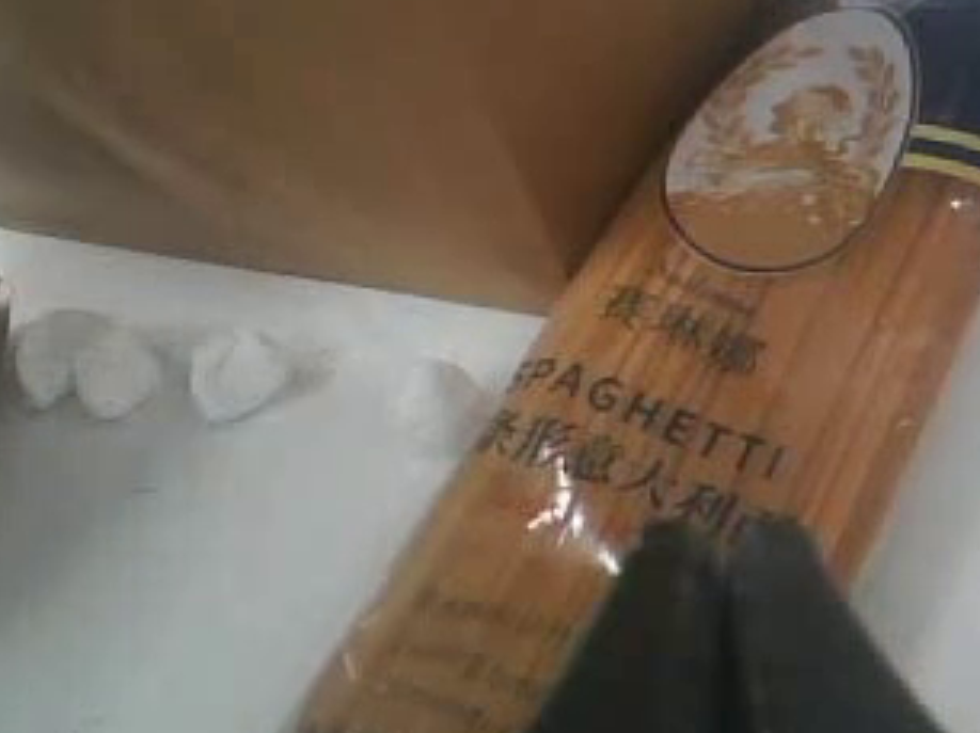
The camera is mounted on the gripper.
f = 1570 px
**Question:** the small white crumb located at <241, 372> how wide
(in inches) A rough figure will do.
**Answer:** 1 inch

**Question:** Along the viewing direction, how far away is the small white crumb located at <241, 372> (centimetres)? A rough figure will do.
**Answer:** 36 centimetres

